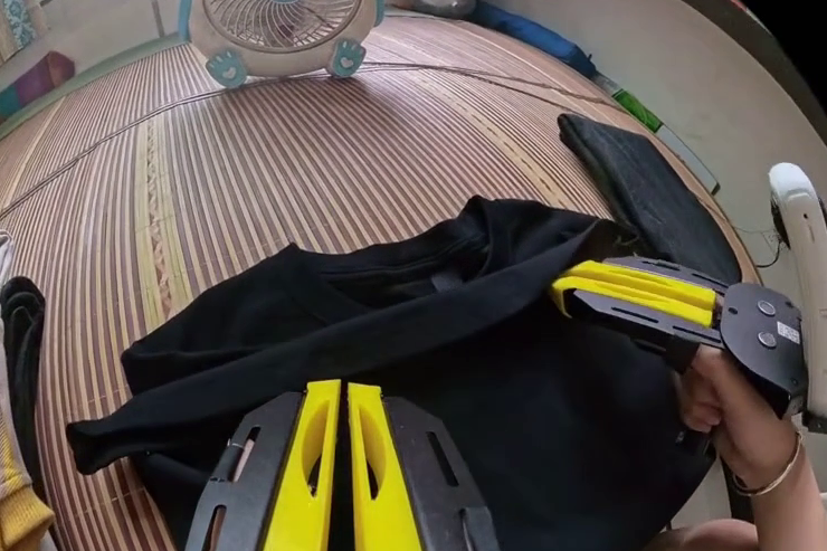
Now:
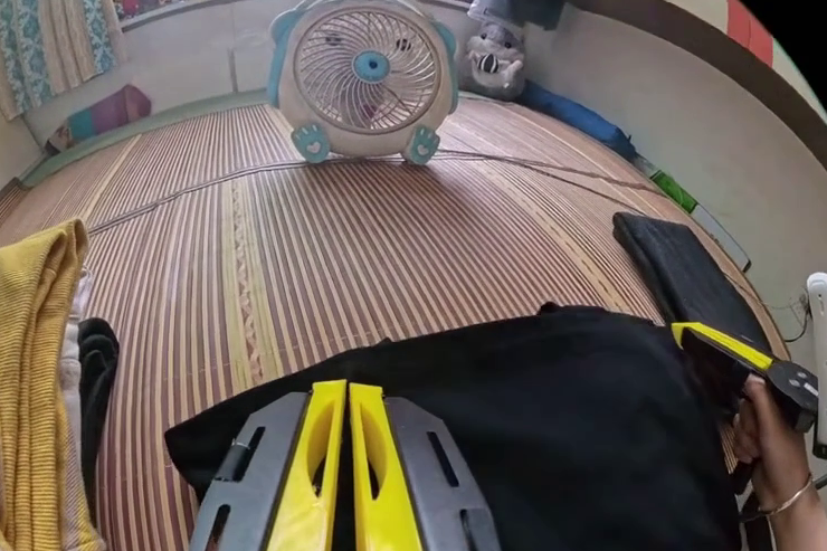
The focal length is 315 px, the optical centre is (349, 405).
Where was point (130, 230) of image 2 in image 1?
[53, 190]
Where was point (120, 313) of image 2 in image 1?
[44, 269]
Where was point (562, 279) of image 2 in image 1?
[498, 178]
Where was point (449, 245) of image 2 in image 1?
[370, 149]
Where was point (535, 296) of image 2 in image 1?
[467, 195]
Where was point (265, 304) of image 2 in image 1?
[174, 230]
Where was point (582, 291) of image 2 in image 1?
[520, 187]
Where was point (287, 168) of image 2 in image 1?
[205, 98]
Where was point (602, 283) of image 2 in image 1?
[544, 181]
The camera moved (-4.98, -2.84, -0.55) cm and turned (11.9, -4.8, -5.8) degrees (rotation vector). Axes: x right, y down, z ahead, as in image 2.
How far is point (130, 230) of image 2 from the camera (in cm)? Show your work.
Match in image 1: (53, 190)
Lens distortion: too large to triangulate
Depth ≈ 41.4 cm
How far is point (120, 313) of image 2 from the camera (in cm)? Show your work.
Match in image 1: (44, 269)
Lens distortion: too large to triangulate
Depth ≈ 32.2 cm
